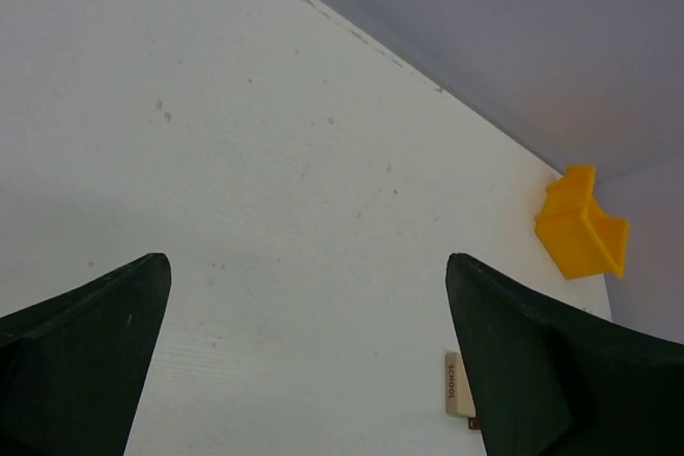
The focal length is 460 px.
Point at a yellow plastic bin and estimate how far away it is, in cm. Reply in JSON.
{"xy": [585, 240], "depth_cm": 65.9}
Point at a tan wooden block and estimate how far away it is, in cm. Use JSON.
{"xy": [458, 399], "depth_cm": 46.1}
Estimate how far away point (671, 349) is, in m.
0.071
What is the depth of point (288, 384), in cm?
36.0
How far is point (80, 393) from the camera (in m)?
0.097
